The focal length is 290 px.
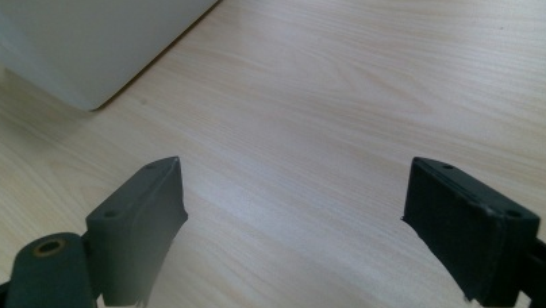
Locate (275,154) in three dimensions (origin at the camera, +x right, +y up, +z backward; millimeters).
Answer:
(1, 0, -207)

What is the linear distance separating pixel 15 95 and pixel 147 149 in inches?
6.15

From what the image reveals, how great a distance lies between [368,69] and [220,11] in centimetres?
16.3

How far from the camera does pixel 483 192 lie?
7.7cm

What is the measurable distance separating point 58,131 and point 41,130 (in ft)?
0.055

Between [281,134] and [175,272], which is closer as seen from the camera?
[175,272]

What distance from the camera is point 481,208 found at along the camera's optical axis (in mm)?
71

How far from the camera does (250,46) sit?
0.267 meters

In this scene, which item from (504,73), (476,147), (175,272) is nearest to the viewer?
(175,272)

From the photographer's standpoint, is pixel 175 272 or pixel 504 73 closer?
pixel 175 272

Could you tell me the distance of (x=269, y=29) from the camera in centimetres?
27.7

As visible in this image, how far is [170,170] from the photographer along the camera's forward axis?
0.299 ft

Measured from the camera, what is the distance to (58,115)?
0.803ft

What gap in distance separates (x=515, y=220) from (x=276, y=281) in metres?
0.126

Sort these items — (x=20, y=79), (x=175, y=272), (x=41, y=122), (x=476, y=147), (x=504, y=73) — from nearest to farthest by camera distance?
(x=175, y=272) → (x=476, y=147) → (x=504, y=73) → (x=41, y=122) → (x=20, y=79)

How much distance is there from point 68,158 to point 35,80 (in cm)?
8.1

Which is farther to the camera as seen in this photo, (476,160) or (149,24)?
(149,24)

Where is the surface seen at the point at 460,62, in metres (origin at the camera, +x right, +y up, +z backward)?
(0.148, 0.072, -0.233)

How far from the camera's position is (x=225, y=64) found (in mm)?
259

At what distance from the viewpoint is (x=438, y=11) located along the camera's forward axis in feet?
0.871

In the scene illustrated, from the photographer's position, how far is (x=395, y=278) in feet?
0.525

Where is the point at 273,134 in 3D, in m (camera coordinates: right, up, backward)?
(0.000, 0.014, -0.216)

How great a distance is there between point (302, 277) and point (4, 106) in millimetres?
295
